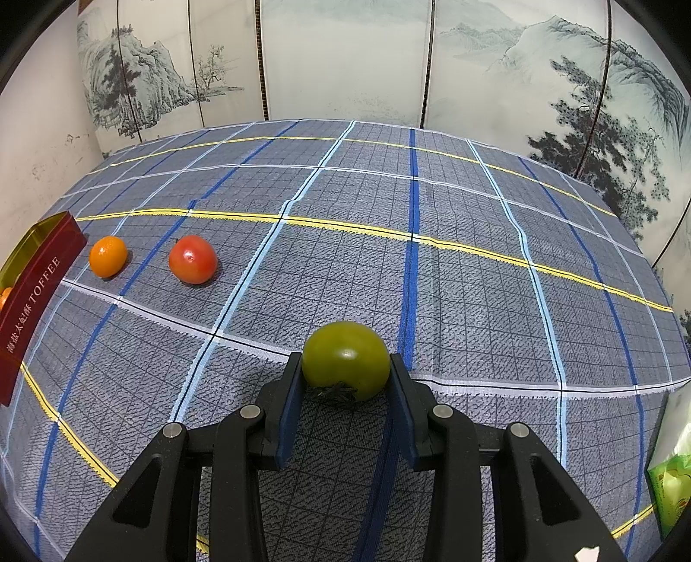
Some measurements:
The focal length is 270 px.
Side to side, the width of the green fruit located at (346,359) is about 3.5 centimeters.
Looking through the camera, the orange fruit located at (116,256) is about 16.0 centimeters away.
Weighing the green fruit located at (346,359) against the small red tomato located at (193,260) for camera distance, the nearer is the green fruit.
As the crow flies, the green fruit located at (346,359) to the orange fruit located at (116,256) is 20.8 centimeters.
